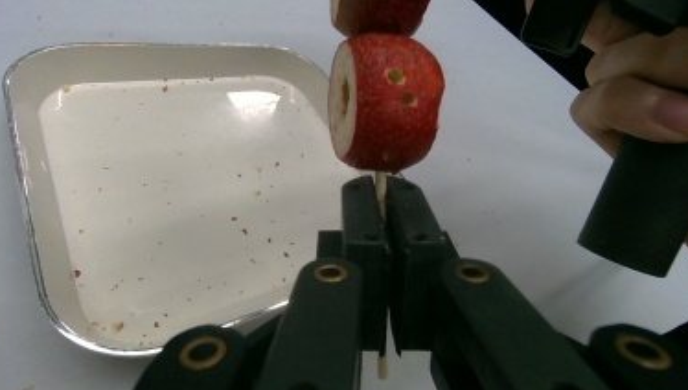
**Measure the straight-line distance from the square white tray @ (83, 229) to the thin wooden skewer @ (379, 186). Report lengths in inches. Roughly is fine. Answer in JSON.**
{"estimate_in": 5}

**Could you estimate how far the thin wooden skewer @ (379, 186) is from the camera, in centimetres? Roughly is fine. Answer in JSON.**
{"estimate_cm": 10}

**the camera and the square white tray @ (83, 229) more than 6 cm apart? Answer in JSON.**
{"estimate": true}

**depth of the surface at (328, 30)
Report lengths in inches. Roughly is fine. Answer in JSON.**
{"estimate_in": 12}

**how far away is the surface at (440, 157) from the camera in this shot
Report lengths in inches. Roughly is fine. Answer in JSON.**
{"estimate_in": 10}

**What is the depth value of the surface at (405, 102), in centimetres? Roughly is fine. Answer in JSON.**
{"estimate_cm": 8}

